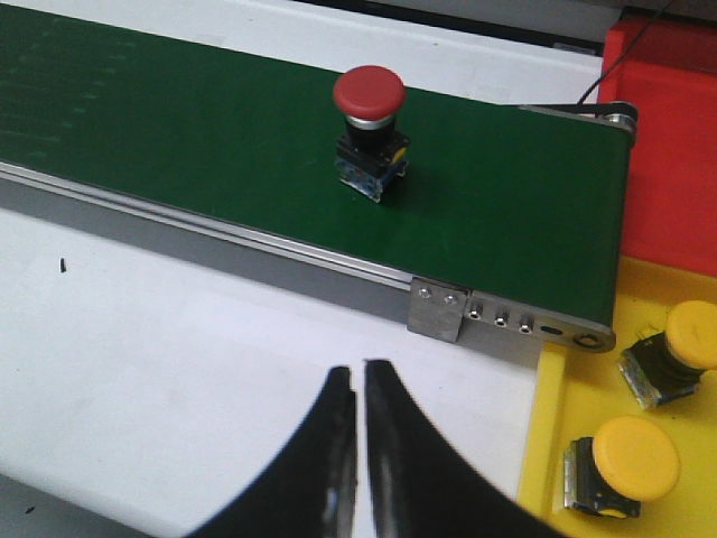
Suppose a half-photo thumbnail must include the part of the yellow tray @ x=580, y=391. Which half, left or right, should it show?
right
Swiping on a touchscreen showing this image from the red button @ x=370, y=92 straight over to the yellow button @ x=635, y=454, would the swipe go left or right?
right
If the yellow button @ x=635, y=454 tows the red button @ x=370, y=92 behind it, which way is the pair heading in the image, left or right?
right
